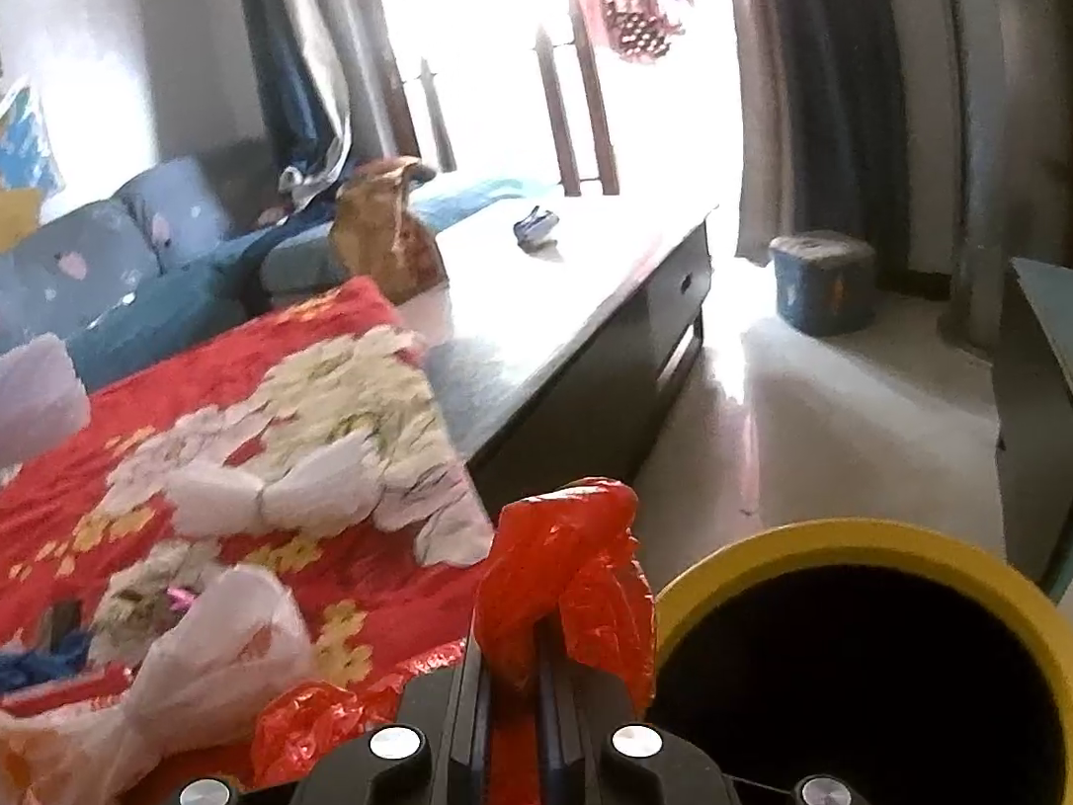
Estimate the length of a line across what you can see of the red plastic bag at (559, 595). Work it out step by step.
Actual size ≈ 3.2 cm
Edge pixels: (479, 595), (652, 595)
Size in the image = 652 - 479 = 173 px
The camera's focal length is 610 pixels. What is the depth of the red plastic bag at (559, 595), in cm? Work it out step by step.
Distance from the camera = focal length · actual size / size in the image = 610 · 3.2 / 173 = 11.3 cm
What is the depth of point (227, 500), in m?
0.333
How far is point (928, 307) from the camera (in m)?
1.591
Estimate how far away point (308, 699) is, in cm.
14.2
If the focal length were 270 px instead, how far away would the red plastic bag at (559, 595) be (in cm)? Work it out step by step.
Distance from the camera = focal length · actual size / size in the image = 270 · 3.2 / 173 = 5.0 cm
